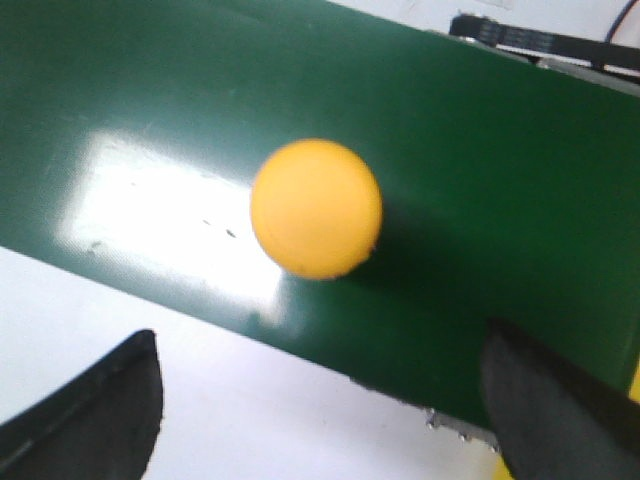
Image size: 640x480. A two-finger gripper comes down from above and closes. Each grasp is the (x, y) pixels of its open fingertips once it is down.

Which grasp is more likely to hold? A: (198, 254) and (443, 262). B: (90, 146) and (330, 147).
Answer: A

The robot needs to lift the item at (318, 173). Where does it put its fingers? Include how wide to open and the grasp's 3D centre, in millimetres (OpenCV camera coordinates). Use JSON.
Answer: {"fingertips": [[241, 265], [398, 165]], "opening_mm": 57, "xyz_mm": [1, -4, 150]}

